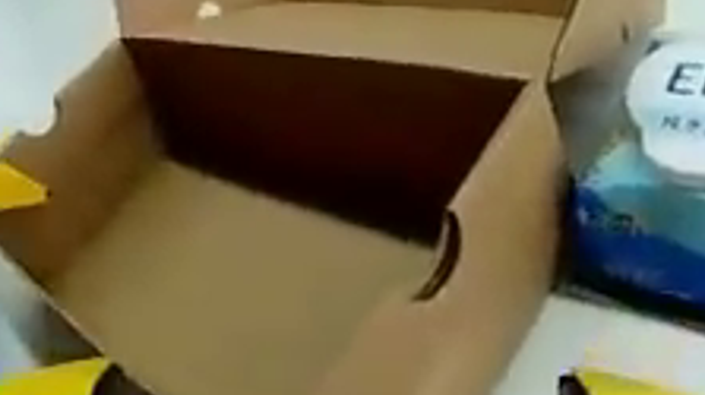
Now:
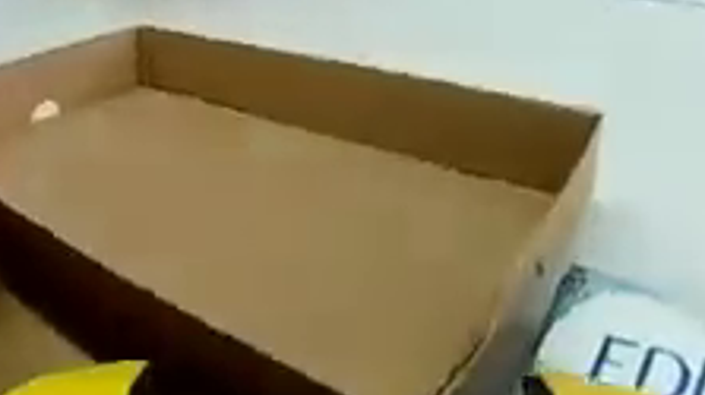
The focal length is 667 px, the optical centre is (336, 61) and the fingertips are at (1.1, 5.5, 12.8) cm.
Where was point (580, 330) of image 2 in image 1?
[659, 62]
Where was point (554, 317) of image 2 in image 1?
[639, 61]
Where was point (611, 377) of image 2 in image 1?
[683, 87]
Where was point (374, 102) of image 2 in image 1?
out of view
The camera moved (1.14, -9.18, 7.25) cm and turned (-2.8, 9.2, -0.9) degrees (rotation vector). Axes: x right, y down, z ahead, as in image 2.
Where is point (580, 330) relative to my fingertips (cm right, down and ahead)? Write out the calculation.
Match in image 1: (659, 62)
Lens distortion: too large to triangulate
Depth by eye: about 18.2 cm
Right of the camera: about 7.4 cm
Down from the camera: about 8.2 cm
From the fingertips = (right, down, depth) - fingertips = (7.4, 8.2, 18.2) - (1.1, 5.5, 12.8) = (6.3, 2.7, 5.4) cm
Between the fingers? no
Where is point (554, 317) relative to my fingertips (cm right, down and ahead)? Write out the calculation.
Match in image 1: (639, 61)
Lens distortion: too large to triangulate
Depth by eye: about 19.2 cm
Right of the camera: about 6.9 cm
Down from the camera: about 8.1 cm
From the fingertips = (right, down, depth) - fingertips = (6.9, 8.1, 19.2) - (1.1, 5.5, 12.8) = (5.8, 2.6, 6.4) cm
Between the fingers? no
